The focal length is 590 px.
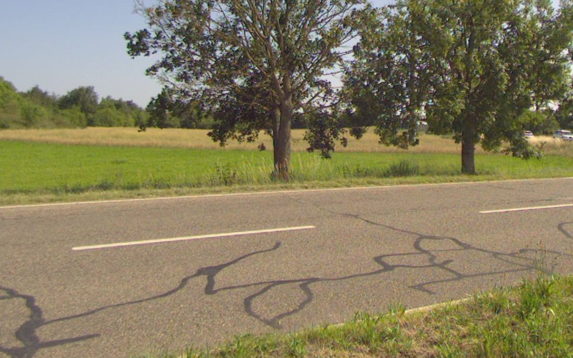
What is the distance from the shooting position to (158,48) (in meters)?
15.1

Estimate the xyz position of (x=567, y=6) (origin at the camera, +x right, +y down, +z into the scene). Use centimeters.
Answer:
(789, -462, 1583)

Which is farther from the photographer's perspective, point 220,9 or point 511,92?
point 511,92

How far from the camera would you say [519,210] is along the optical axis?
9.06 m

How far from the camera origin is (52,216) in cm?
820

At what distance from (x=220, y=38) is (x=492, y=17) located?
8.35 meters

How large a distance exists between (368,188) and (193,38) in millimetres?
6611

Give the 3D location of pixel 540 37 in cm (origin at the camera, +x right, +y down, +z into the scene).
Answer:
(769, -409, 1720)

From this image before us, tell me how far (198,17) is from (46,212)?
7902mm

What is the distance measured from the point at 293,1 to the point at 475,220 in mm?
7731

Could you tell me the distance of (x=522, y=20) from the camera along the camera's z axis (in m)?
15.7

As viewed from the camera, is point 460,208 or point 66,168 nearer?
point 460,208

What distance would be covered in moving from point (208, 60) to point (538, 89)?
411 inches

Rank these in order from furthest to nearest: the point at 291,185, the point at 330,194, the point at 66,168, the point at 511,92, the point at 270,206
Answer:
the point at 66,168, the point at 511,92, the point at 291,185, the point at 330,194, the point at 270,206

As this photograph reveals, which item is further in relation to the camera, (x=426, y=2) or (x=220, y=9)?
(x=426, y=2)

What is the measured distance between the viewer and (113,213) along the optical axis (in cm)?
817

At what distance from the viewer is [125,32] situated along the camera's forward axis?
15.3 meters

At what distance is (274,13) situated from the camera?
14182 mm

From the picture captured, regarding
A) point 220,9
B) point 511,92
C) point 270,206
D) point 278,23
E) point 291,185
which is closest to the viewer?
point 270,206

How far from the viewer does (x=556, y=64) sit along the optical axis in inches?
632

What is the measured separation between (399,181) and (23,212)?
7.20m

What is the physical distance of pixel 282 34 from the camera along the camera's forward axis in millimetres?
15888

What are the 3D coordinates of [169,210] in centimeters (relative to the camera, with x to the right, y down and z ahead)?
(-165, 42, 865)
